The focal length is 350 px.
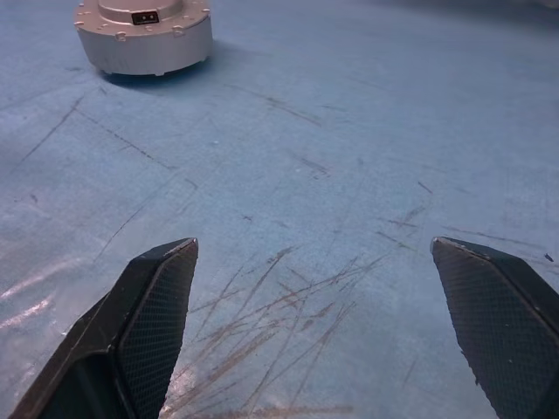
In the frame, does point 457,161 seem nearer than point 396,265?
No

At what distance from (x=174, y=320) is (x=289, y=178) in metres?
0.115

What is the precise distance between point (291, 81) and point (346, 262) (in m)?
0.161

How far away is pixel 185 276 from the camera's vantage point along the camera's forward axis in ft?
0.306

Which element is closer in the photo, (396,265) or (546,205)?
(396,265)

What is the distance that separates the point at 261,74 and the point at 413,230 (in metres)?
0.169

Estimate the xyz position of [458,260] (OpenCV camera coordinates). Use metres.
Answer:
(0.049, 0.013, 0.091)

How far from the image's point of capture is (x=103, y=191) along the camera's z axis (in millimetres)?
173

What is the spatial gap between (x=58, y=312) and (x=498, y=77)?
32.4cm

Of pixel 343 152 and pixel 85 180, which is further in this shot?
pixel 343 152

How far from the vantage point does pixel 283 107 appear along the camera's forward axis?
0.759 feet

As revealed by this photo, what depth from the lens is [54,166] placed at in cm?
18.5

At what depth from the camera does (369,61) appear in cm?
28.2

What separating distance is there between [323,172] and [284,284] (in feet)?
0.241

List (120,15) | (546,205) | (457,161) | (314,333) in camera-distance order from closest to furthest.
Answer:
(314,333) < (546,205) < (457,161) < (120,15)

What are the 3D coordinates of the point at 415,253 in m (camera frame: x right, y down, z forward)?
(0.063, 0.019, 0.154)

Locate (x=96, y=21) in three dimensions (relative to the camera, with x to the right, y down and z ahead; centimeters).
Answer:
(-12.1, -12.9, 22.9)

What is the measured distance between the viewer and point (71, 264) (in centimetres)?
14.5

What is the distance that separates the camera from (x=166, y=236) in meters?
0.156

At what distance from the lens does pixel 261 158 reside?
0.195 m

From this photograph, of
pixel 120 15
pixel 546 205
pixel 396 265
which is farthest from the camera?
pixel 120 15

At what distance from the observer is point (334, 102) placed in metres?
0.238
